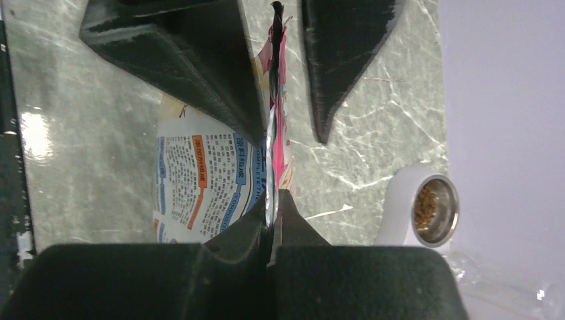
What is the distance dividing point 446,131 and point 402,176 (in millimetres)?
177

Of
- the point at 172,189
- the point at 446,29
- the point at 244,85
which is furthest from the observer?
the point at 446,29

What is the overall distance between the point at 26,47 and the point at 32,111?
0.07 meters

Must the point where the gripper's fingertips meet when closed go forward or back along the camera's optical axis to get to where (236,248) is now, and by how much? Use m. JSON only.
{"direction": "back", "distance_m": 0.075}

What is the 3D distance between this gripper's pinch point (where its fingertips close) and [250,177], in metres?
0.04

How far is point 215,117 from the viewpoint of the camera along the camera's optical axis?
0.353 ft

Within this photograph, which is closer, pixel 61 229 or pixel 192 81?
pixel 192 81

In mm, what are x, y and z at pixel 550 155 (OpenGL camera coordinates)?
(442, 5, -482)

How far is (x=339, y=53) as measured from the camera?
73 millimetres

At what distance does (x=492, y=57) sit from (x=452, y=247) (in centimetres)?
36.6

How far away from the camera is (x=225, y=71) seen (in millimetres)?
101

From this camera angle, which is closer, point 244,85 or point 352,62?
point 352,62

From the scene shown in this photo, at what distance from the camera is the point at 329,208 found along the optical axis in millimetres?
484

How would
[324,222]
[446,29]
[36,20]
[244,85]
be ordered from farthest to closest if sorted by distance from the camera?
[446,29], [324,222], [36,20], [244,85]

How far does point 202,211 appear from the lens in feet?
0.68

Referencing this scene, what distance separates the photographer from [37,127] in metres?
0.31

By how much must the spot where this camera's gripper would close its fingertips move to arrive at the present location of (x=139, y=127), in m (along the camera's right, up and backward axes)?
(-0.176, 0.057, -0.204)

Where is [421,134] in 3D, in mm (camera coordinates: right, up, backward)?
(272, 49, -586)

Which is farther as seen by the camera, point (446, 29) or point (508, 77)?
point (446, 29)

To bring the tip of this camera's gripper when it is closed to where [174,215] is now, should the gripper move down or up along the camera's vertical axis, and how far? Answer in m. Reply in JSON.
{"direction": "down", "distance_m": 0.026}

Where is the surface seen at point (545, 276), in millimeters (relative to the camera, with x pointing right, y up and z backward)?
(453, -207, -504)

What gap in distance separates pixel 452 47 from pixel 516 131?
0.700ft

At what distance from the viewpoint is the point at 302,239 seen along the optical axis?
0.08m

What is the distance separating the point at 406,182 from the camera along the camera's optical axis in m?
0.53

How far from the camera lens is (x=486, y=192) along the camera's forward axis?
573 millimetres

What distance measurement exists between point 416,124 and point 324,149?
0.23m

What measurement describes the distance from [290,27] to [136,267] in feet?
1.54
